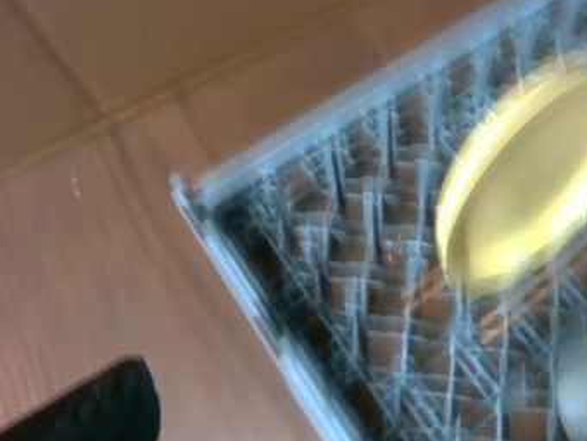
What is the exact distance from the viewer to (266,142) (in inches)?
20.77

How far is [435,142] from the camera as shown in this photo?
1.584ft

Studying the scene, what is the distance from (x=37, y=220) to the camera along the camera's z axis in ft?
1.743

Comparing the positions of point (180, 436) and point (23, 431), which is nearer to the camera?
point (23, 431)

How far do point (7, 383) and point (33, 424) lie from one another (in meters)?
0.449

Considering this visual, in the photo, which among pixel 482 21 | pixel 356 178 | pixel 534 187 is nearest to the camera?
pixel 534 187

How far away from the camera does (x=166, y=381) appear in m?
0.459

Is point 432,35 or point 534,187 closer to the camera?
point 534,187

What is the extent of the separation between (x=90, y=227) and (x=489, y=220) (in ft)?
1.114

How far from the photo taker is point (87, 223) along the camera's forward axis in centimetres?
52.3

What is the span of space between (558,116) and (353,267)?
0.198 m

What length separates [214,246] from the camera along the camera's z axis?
1.289ft

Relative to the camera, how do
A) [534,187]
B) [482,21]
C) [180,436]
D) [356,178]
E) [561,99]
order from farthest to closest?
1. [482,21]
2. [356,178]
3. [180,436]
4. [534,187]
5. [561,99]

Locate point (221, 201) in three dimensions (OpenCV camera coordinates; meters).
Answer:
(-0.054, -0.016, 0.459)

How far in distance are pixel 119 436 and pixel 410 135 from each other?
430mm

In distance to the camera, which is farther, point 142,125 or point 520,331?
point 142,125

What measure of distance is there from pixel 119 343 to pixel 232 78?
0.857 feet

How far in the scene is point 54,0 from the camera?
17.24 inches

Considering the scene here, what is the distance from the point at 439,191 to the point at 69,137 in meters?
0.342

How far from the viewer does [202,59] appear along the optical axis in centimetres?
54.9

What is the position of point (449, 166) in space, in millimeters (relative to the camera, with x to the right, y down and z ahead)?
(136, -47, 473)

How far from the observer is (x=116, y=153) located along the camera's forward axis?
1.793 feet

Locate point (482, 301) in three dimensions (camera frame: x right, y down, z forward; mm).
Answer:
(148, 64, 426)
